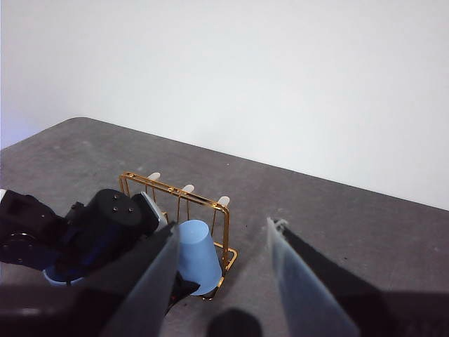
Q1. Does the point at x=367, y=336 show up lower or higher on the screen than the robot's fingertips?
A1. Lower

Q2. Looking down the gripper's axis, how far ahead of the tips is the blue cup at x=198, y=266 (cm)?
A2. 30.3 cm

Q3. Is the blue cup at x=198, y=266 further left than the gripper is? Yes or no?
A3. Yes

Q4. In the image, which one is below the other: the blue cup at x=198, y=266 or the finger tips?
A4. The blue cup at x=198, y=266

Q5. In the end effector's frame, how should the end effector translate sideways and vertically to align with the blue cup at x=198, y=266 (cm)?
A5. Left 5.0 cm; down 26.2 cm

